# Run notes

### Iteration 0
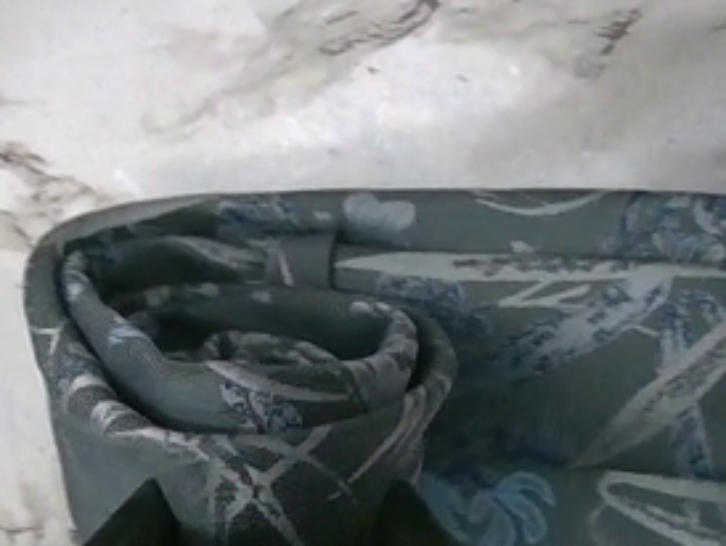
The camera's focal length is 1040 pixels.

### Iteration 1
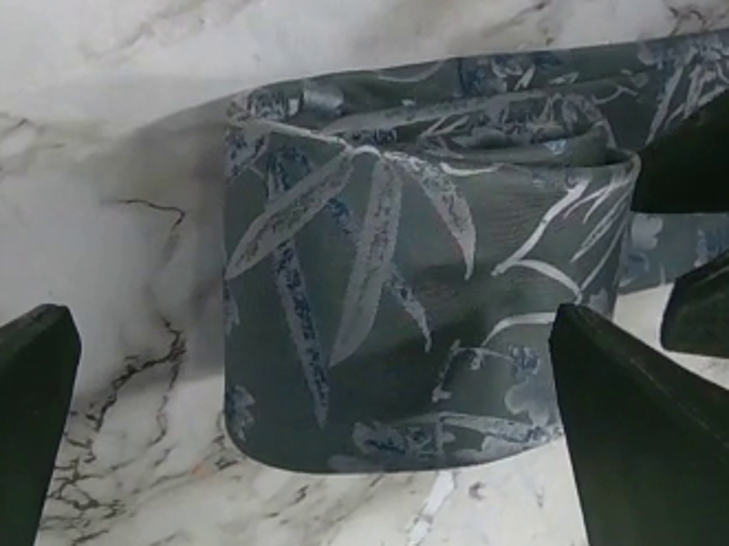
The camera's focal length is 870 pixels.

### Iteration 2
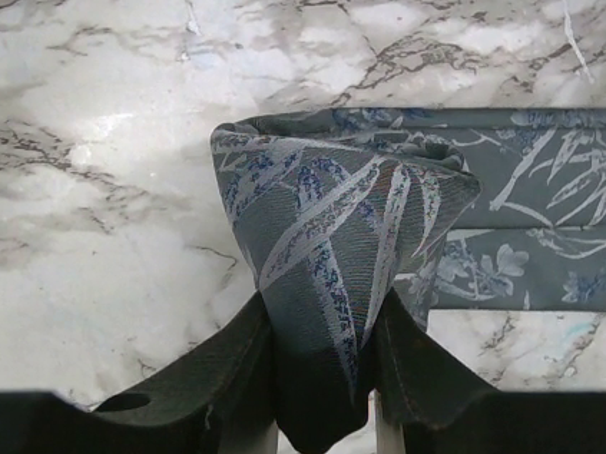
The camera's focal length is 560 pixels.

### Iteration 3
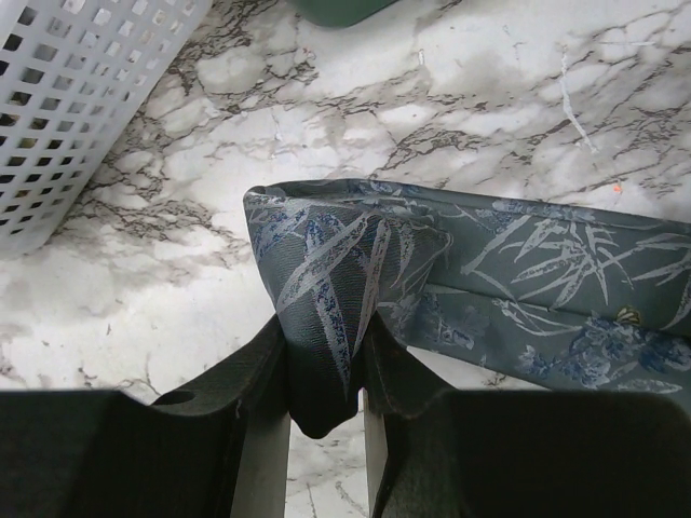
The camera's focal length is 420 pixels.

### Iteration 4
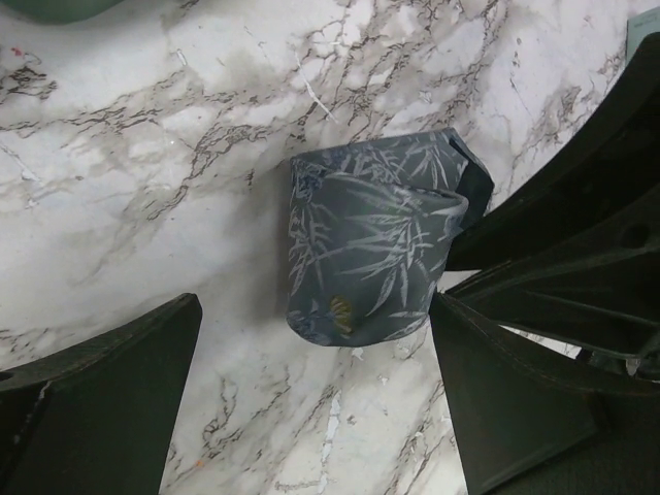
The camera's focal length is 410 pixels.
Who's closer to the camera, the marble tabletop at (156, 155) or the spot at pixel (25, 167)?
The nearer one is the spot at pixel (25, 167).

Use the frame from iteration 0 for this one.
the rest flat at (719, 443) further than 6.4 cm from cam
yes

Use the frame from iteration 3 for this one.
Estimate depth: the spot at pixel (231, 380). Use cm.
The camera is 8.4 cm from the spot at pixel (231, 380).

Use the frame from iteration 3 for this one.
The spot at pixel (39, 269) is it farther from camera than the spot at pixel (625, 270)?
yes

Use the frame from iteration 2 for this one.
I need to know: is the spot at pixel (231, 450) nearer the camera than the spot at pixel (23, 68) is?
yes

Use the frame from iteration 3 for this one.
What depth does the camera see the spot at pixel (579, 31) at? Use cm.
16.3 cm, roughly.

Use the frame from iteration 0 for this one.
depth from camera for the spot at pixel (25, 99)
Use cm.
Looks like 20.0 cm.

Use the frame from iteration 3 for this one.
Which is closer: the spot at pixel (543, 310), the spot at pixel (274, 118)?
It looks like the spot at pixel (543, 310) is nearer.

